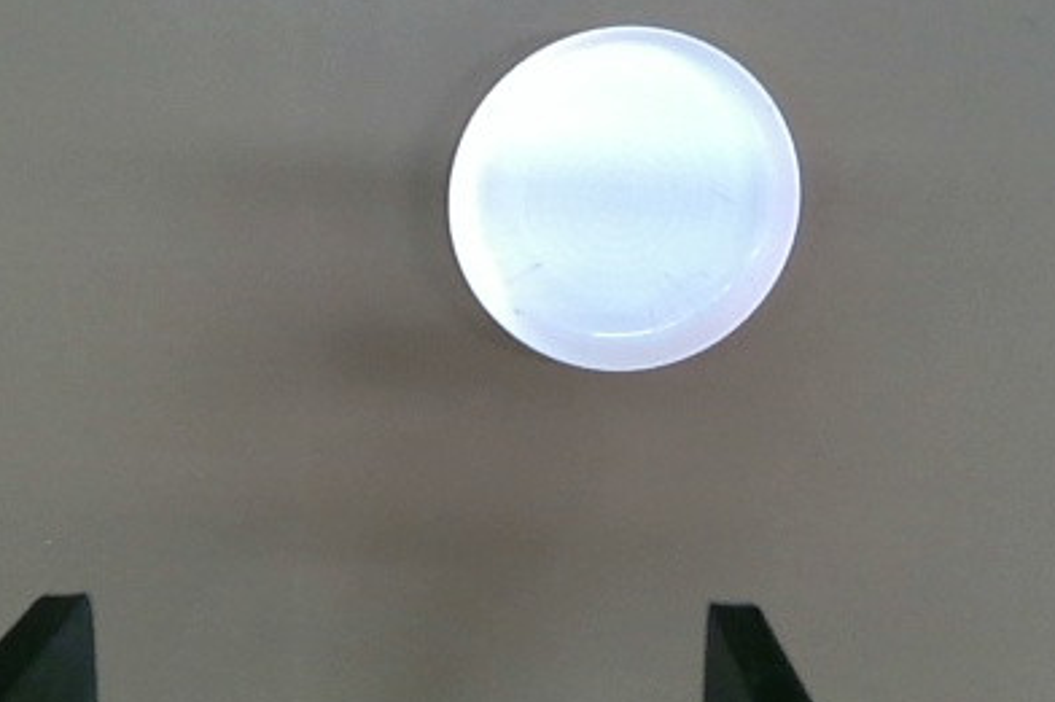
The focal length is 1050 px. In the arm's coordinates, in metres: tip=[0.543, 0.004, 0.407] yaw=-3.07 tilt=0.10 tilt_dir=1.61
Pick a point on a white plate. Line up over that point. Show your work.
White plate: at (623, 189)
Going straight down, the gripper lands at: (451, 201)
Gap right in the picture ≈ 0.093 m
Gap up in the picture ≈ 0.004 m
Picture right, in the arm's axes = (cos(yaw), sin(yaw)) = (cos(-3.07), sin(-3.07)) = (-0.997, -0.072)
Picture up, in the arm's axes = (-sin(yaw), cos(yaw)) = (0.072, -0.997)
Move = gap right × picture right + gap up × picture up = 0.093 × (-0.997, -0.072) + 0.004 × (0.072, -0.997) = (-0.092, -0.011) m
New position = tip + move = (0.543, 0.004) + (-0.092, -0.011) = (0.451, -0.007) m
Distance to move = √((-0.092)² + (-0.011)²) = 0.093 m
Already lined up (within 0.02 m)? 0.093 ≥ 0.02, so no
